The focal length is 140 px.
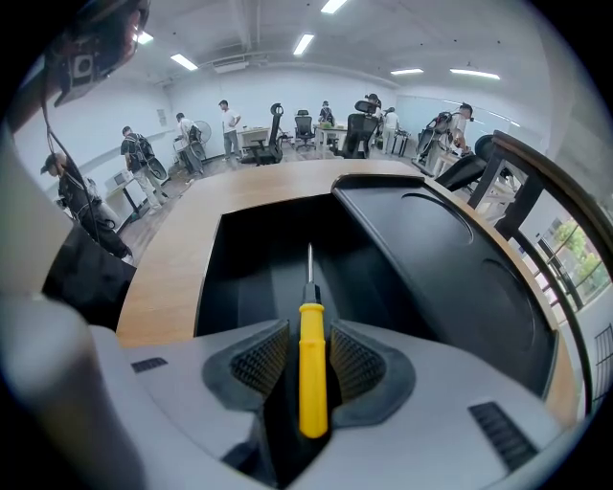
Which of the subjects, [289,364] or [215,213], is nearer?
[289,364]

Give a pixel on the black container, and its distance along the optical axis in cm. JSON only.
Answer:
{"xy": [260, 259], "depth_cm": 16.9}

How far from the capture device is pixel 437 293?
0.212 feet

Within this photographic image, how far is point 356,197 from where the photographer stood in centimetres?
13.1

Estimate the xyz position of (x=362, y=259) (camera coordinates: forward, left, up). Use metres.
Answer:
(0.116, -0.045, -0.010)

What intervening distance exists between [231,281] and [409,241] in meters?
0.16

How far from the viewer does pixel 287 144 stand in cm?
421.1

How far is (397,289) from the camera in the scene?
80 mm

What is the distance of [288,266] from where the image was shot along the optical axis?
0.535 feet

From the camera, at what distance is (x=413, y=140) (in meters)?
3.20

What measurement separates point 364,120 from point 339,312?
2.36 m

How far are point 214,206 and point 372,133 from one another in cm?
242.5

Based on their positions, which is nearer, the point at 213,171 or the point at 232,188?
the point at 232,188

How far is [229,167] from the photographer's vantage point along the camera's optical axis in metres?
2.94

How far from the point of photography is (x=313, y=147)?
13.820 feet

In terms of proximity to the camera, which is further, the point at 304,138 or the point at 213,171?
the point at 304,138

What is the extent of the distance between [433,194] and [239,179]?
0.43 metres

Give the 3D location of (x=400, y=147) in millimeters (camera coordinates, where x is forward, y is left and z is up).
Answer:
(3569, -2932, 3165)

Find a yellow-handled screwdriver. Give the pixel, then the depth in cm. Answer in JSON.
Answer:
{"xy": [311, 368], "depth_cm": 8.7}
